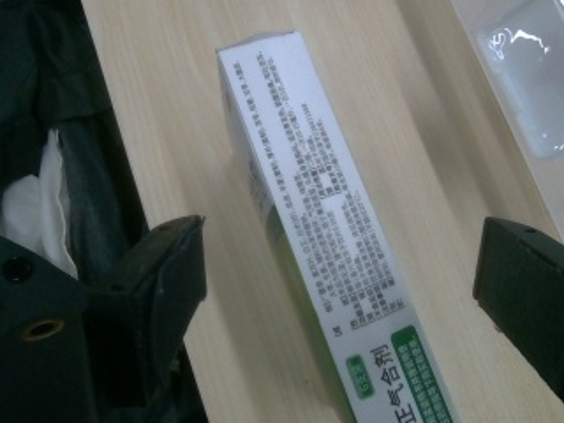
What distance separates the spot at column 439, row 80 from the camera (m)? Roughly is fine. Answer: 0.23m
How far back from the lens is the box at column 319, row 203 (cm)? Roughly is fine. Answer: 11cm
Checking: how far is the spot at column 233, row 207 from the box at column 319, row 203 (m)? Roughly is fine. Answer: 0.10m
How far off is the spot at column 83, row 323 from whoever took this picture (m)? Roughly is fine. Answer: 0.07m
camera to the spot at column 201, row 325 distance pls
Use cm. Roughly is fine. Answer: 19cm
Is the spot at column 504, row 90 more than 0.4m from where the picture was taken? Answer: no
